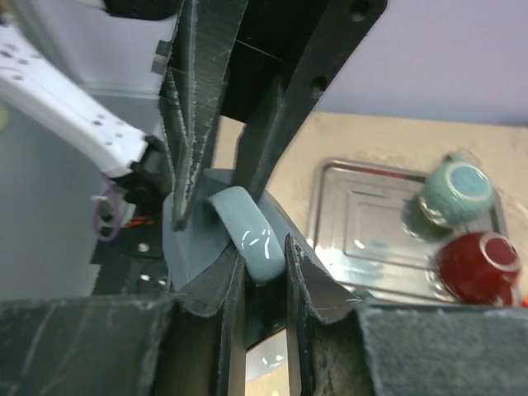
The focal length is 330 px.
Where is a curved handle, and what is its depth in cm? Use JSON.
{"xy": [252, 234], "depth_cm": 12.3}
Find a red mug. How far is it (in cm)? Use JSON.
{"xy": [479, 264], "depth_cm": 46.9}
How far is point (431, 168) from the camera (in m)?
0.64
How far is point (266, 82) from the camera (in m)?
0.16
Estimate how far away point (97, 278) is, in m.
0.51
